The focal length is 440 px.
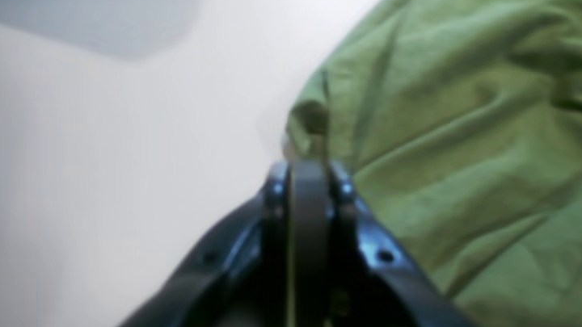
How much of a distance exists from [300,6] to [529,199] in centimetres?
19.5

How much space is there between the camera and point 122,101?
28.4 cm

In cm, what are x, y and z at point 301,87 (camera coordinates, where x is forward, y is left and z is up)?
(27.9, -0.7, 4.6)

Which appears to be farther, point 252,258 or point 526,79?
point 526,79

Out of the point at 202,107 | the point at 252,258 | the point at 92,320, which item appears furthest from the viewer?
the point at 202,107

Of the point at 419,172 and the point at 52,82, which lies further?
the point at 52,82

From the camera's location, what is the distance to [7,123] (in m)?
0.282

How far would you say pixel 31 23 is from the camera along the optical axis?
12.89 inches

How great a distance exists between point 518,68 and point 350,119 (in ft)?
0.344

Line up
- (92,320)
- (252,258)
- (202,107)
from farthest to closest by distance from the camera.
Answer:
(202,107) → (92,320) → (252,258)

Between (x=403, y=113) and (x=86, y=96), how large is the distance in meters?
0.196

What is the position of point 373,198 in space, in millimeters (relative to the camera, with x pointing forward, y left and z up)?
(224, -43, -18)

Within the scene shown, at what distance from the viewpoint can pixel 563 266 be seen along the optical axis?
0.612ft

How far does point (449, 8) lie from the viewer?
0.907ft

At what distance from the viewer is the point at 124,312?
0.213 meters

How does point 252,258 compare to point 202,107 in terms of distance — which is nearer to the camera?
point 252,258

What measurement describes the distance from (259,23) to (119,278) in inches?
7.45

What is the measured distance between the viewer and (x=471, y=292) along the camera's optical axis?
0.185 m

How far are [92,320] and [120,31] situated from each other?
0.651ft

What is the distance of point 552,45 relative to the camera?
0.256 meters

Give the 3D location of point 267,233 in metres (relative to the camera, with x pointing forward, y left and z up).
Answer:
(0.095, 0.005, -0.016)

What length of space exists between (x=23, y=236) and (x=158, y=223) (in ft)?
0.243

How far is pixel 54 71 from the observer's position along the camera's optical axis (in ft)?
0.987
